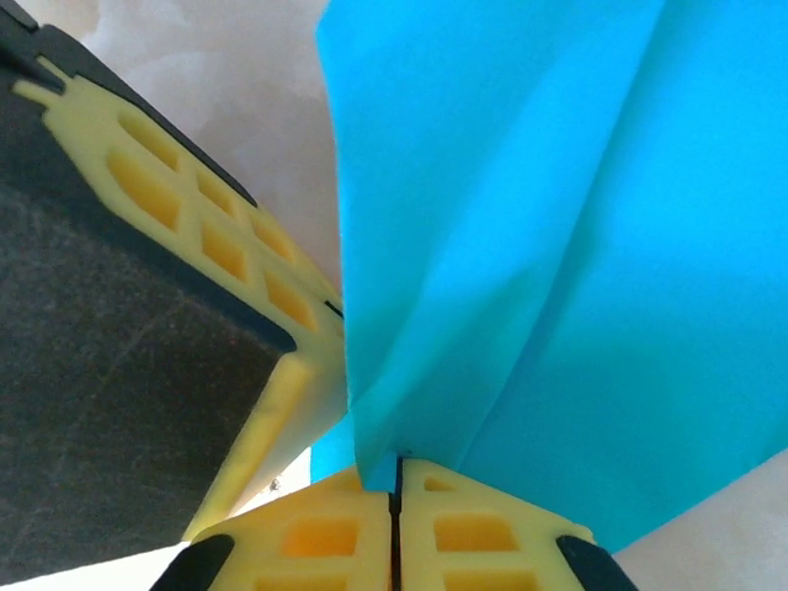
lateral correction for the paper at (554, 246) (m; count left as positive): -0.027
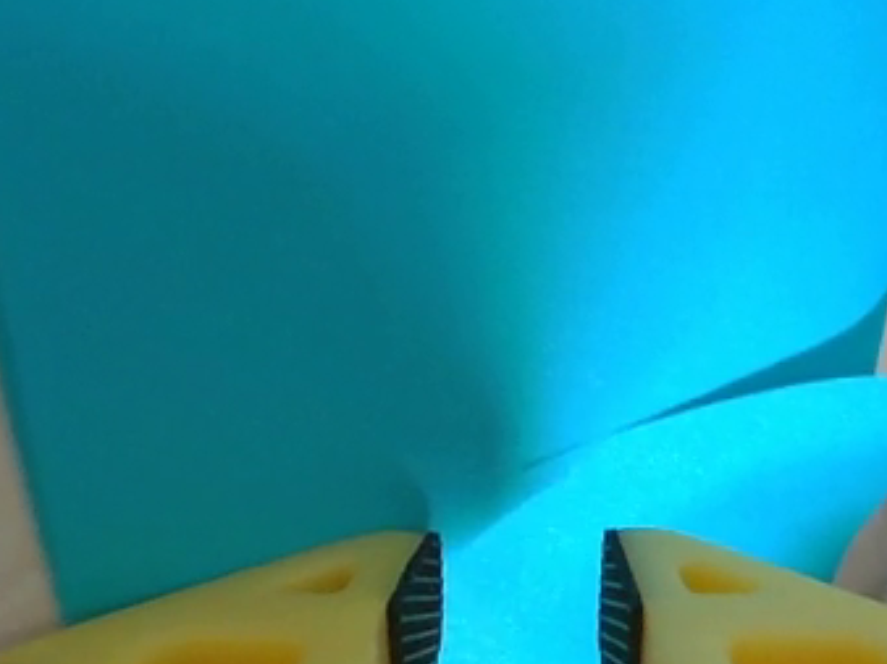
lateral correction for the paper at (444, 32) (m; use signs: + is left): +0.005
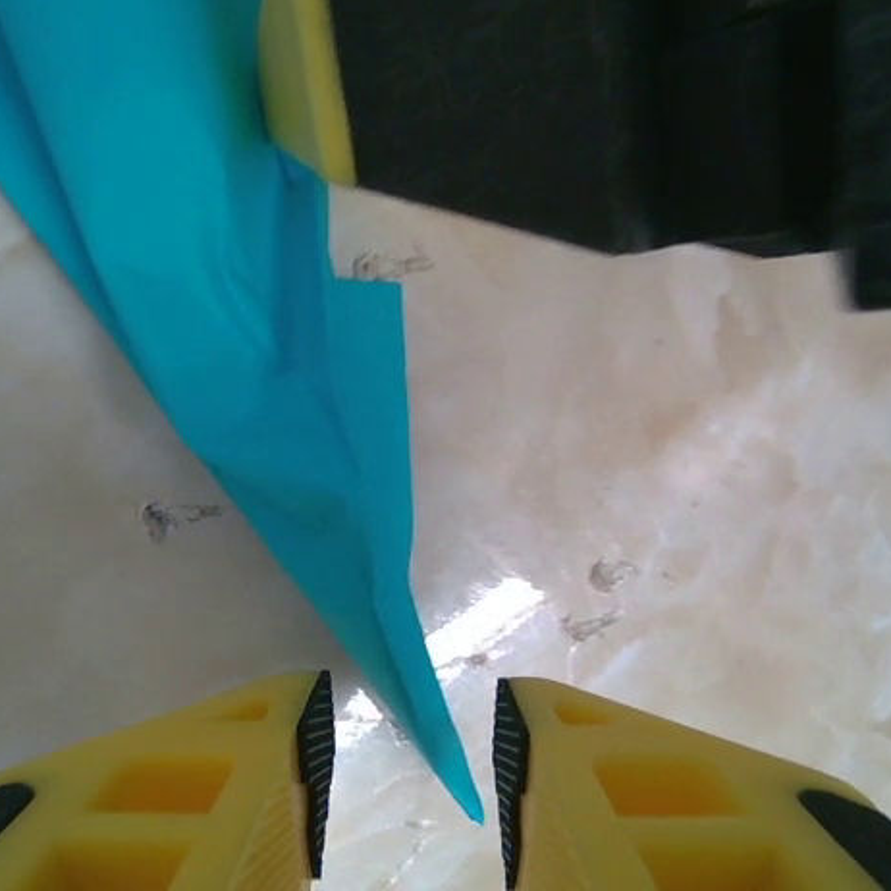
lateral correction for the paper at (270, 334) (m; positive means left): +0.023
